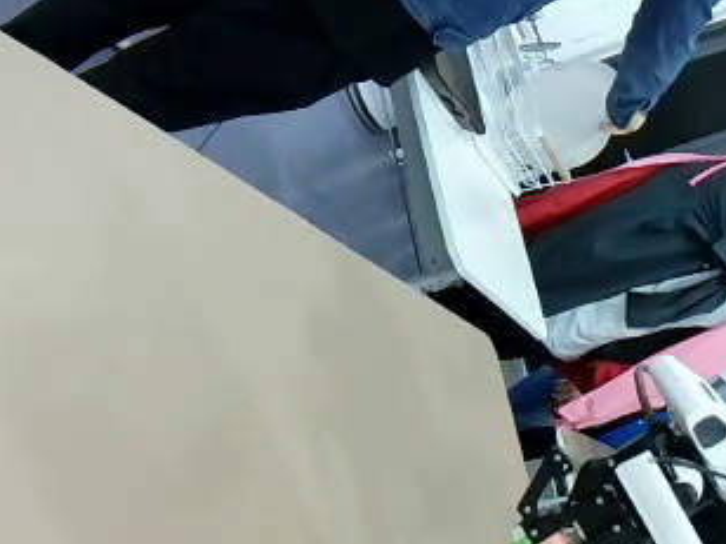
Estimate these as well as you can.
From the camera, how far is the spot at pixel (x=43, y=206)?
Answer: Roughly 47 centimeters.
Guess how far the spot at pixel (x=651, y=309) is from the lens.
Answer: Roughly 204 centimeters.
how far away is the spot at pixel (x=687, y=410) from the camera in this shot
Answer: Roughly 55 centimeters.
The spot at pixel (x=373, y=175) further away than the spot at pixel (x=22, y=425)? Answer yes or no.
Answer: Yes.
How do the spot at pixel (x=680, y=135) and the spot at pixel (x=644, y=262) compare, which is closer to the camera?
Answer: The spot at pixel (x=644, y=262).
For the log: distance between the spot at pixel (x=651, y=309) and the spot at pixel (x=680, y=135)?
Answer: Roughly 323 centimeters.
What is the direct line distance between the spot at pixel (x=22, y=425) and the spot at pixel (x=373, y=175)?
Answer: Roughly 309 centimeters.
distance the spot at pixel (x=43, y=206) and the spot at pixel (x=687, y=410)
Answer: Roughly 43 centimeters.
